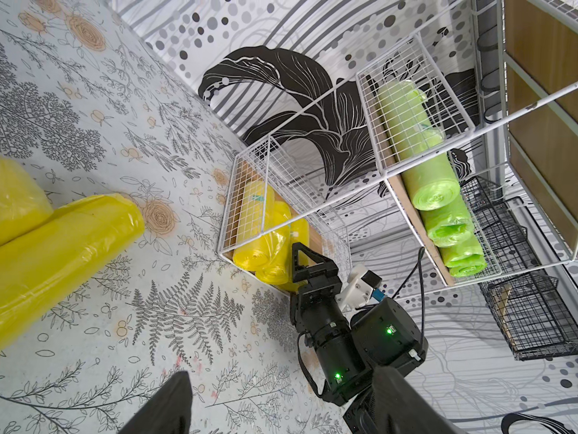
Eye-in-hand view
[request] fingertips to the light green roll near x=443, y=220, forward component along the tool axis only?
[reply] approximately 21.2 centimeters
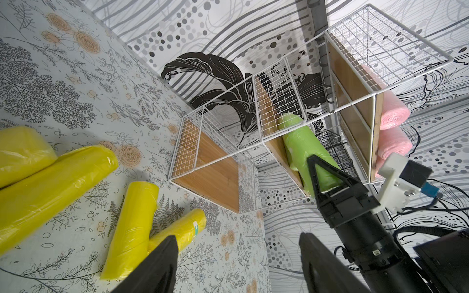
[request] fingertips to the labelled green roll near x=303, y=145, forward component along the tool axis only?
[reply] approximately 21.2 centimeters
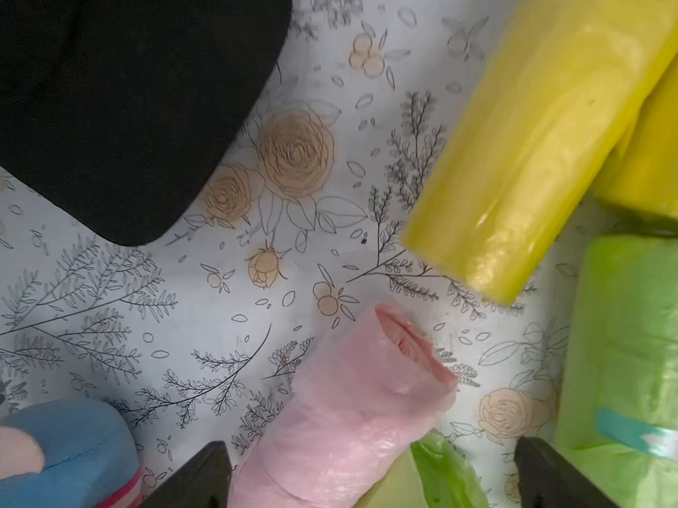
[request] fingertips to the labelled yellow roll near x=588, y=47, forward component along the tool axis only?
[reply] approximately 4.9 centimeters
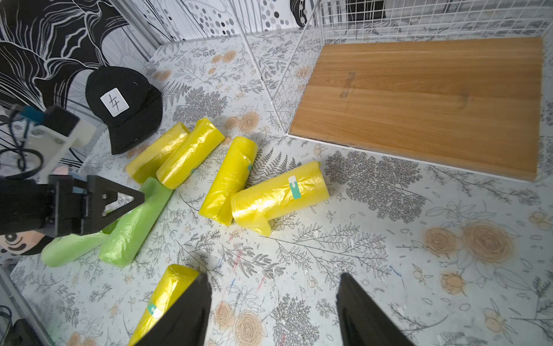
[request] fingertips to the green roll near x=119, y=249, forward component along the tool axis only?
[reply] approximately 17.2 centimeters
